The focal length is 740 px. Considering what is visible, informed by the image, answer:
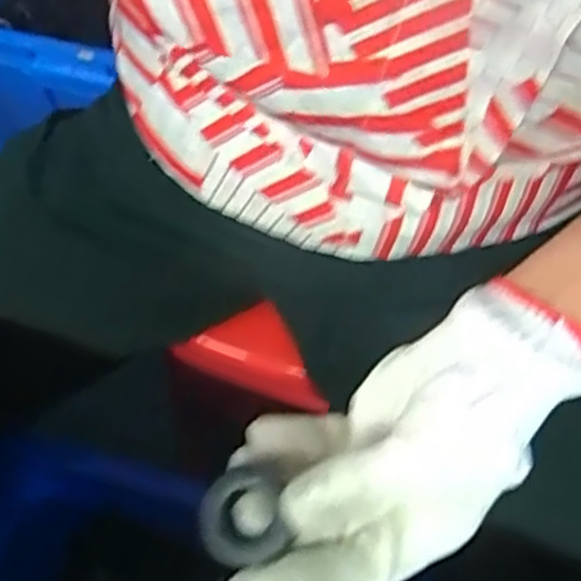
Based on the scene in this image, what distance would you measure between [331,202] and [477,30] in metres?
0.126

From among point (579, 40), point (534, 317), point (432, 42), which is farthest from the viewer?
point (534, 317)

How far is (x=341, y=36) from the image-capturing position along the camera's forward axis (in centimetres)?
25.6

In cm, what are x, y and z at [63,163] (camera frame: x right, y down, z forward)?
(-15.0, -8.4, 49.4)

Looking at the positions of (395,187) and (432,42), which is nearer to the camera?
(432,42)

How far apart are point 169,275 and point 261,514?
0.223 meters

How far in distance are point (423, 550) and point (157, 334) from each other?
9.96 inches

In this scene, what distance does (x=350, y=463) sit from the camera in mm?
279

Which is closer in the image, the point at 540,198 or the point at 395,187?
the point at 395,187

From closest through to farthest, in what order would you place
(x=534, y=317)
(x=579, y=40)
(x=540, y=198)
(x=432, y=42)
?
(x=579, y=40)
(x=432, y=42)
(x=534, y=317)
(x=540, y=198)

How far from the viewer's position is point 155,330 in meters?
0.495

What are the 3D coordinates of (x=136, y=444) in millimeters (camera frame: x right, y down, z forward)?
(-173, 173, 837)

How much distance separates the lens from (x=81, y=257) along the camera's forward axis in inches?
18.35

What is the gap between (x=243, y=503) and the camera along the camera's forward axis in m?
0.297

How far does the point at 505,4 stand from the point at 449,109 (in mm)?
39

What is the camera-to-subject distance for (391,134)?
0.895ft

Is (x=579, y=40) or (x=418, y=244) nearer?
(x=579, y=40)

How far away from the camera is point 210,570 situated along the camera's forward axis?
0.849m

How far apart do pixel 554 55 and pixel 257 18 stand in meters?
0.099

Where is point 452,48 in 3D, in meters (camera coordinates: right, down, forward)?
(0.054, -0.081, 0.248)

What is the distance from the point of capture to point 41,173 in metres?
0.506

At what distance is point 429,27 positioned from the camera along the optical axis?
0.248 meters

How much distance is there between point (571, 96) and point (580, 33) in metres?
0.024
